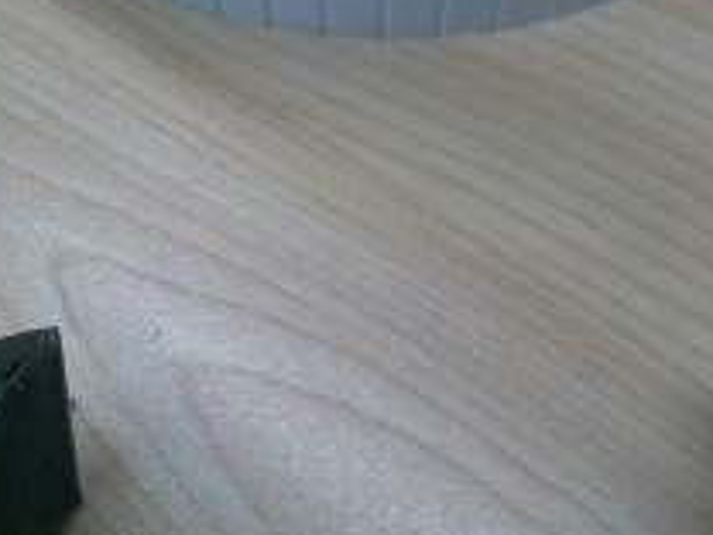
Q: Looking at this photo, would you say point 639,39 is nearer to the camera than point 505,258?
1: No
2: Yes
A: 1
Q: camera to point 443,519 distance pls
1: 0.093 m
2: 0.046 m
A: 1
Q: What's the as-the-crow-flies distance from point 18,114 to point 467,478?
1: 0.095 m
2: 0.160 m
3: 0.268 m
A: 1
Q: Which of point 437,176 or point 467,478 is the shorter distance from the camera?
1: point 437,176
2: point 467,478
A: 2
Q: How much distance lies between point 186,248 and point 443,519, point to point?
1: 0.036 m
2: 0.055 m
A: 2
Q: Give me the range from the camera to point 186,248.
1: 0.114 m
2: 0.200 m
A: 1
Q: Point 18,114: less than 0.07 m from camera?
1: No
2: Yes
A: 1
